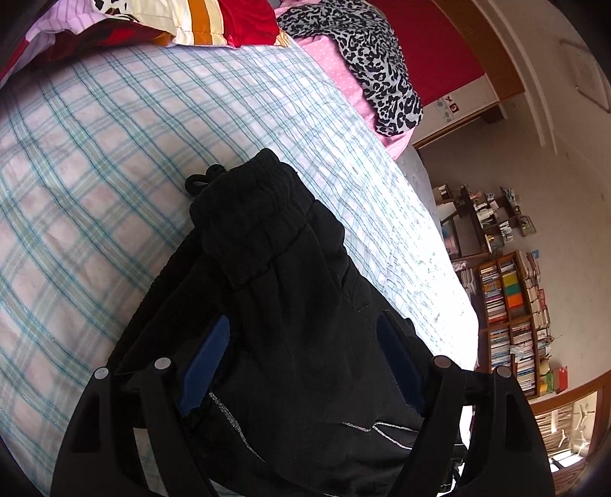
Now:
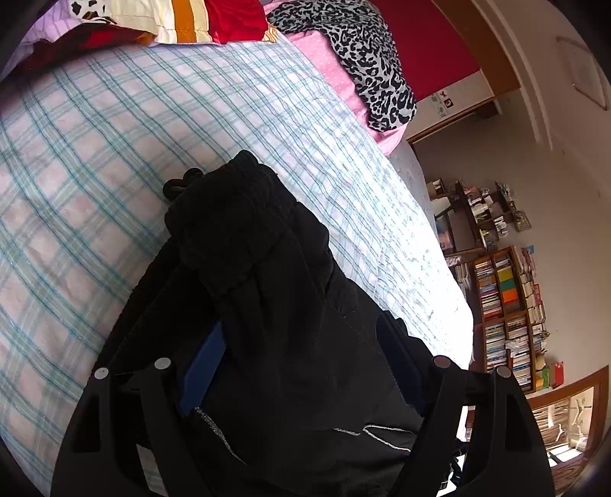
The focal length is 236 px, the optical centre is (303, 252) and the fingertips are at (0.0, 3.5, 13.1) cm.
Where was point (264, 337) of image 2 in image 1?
[281, 326]
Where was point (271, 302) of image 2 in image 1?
[291, 294]
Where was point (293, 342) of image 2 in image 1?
[309, 335]
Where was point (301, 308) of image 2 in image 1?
[318, 301]
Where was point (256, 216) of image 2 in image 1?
[277, 210]
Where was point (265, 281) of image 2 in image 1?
[285, 273]
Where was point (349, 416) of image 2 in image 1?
[360, 410]
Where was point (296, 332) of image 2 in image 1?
[312, 324]
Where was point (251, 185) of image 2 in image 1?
[274, 181]
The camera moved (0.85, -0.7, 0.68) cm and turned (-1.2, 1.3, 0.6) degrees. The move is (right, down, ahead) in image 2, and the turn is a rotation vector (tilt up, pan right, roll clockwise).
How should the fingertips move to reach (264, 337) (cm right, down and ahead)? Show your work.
Match in image 1: (281, 326)
Lens distortion: small
With the camera's turn undone = (281, 326) rotated by (1.2, -1.3, -0.6) degrees = (276, 321)
Parallax in y = 321 - 337 = -16 px
Pixels from centre = 321 - 252 = 69 px
Depth = (focal length × move down - pixels from centre × move ahead) / parallax = (236 × (-0.7) - 69 × 0.68) / (-16) = (-165.2 - 46.92) / (-16) = -212.12 / (-16) = 13.3 cm
Right of the camera ≈ -2.3 cm
Down from the camera ≈ 5.0 cm
Offset = (right, down, depth) - fingertips = (-2.3, 5.0, 13.3) - (0.0, 3.5, 13.1) = (-2.3, 1.5, 0.2) cm
Between the fingers? maybe
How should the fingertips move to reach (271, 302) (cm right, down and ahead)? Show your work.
Match in image 1: (291, 294)
Lens distortion: small
With the camera's turn undone = (291, 294) rotated by (1.2, -1.3, -0.6) degrees = (286, 289)
Parallax in x = 286 - 271 = 15 px
Pixels from centre = 286 - 303 = -17 px
Depth = (focal length × move right - pixels from centre × move ahead) / parallax = (236 × 0.85 - (-17) × 0.68) / 15 = (200.6 - (-11.56)) / 15 = 212.16 / 15 = 14.1 cm
Right of the camera = (x - centre x) × depth / focal length = (271 - 303) × 14.1 / 236 = -1.9 cm
Down from the camera = (y - centre y) × depth / focal length = (302 - 252) × 14.1 / 236 = 3.0 cm
Offset = (right, down, depth) - fingertips = (-1.9, 3.0, 14.1) - (0.0, 3.5, 13.1) = (-1.9, -0.5, 1.0) cm
Between the fingers? maybe
